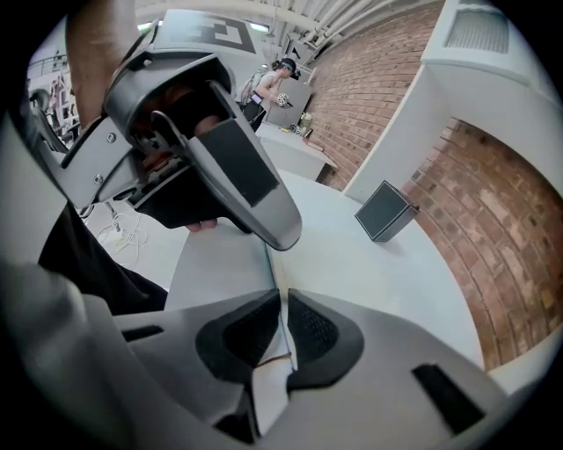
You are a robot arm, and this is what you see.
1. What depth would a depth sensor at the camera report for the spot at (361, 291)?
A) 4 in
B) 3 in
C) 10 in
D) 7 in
D
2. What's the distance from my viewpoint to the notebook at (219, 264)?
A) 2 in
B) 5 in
B
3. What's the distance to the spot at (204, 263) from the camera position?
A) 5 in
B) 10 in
A
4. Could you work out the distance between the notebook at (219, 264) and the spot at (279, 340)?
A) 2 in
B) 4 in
B
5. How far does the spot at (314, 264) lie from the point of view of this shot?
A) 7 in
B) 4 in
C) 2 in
A
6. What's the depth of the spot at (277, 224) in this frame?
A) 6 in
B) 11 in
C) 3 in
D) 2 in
C
